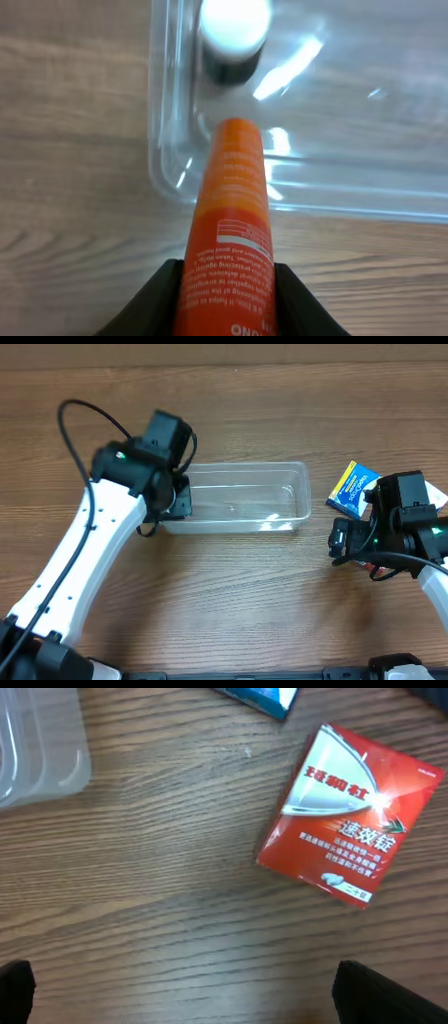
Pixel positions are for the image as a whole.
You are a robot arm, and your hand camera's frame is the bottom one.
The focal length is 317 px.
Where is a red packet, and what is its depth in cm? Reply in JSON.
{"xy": [349, 815], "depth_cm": 17.8}
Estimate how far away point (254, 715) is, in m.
0.20
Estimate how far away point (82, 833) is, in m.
0.24
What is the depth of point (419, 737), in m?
0.19
